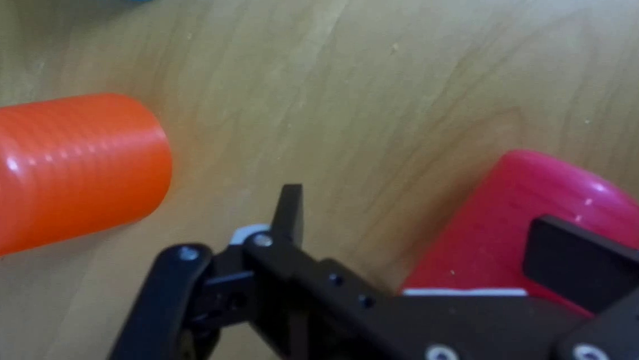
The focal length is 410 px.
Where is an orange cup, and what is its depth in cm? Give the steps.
Location: (72, 153)
Edges: (54, 100), (75, 236)
Apparent size = √((75 − 54)² + (236 − 100)²) = 138 px
True size ≈ 6.3 cm
Distance = focal length × true size ÷ apparent size = 410 × 6.3 ÷ 138 = 18.7 cm
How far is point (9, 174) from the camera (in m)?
0.153
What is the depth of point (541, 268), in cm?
14.6
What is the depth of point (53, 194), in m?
0.166
